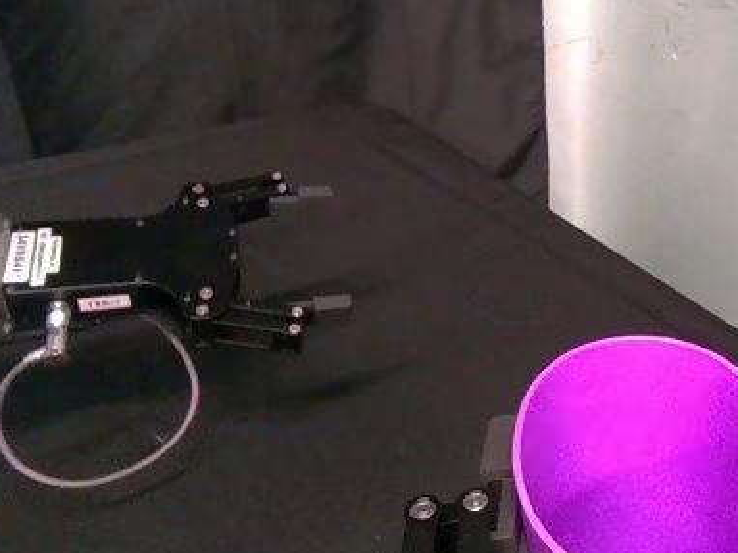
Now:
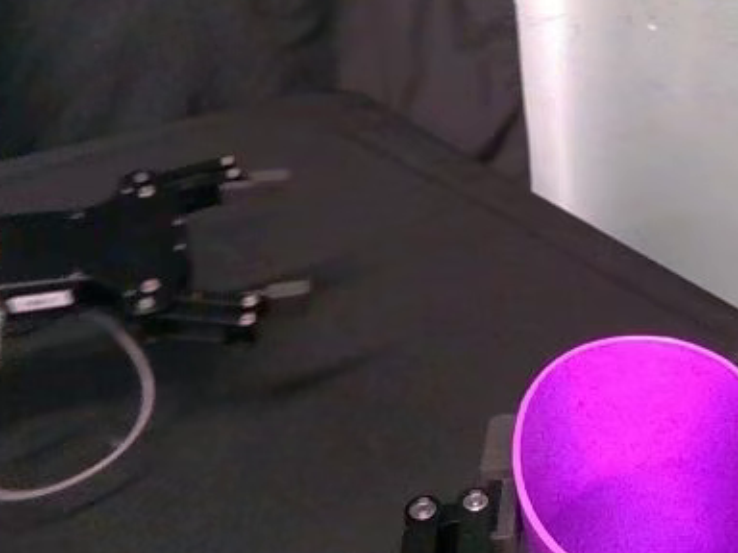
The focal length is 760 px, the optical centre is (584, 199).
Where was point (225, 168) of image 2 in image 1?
[275, 182]
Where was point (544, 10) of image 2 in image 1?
[570, 33]
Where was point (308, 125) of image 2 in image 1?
[339, 137]
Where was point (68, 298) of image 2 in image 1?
[128, 301]
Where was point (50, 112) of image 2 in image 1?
[94, 112]
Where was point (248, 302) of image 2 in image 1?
[296, 312]
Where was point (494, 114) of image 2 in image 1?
[517, 133]
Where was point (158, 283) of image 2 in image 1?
[213, 290]
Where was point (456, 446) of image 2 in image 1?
[480, 458]
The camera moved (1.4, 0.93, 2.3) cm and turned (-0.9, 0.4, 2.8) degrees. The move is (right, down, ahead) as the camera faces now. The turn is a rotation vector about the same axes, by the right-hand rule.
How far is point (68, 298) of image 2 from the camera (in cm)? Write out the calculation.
Same point in image 1: (128, 301)
Lens distortion: too large to triangulate
Depth ≈ 33.9 cm
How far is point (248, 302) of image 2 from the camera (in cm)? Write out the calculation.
Same point in image 1: (296, 312)
Lens distortion: small
Corrected for the turn = (296, 312) rotated by (0.9, -0.4, -2.8) degrees = (296, 314)
Parallax in x = 296 − 248 = 48 px
Pixels from centre = 296 − 584 = -288 px
Depth = (focal length × move right − pixels from centre × move ahead) / parallax = (760 × 1.4 − (-288) × 2.3) / 48 = (1064 − (-662.4)) / 48 = 1726.4 / 48 = 36.0 cm
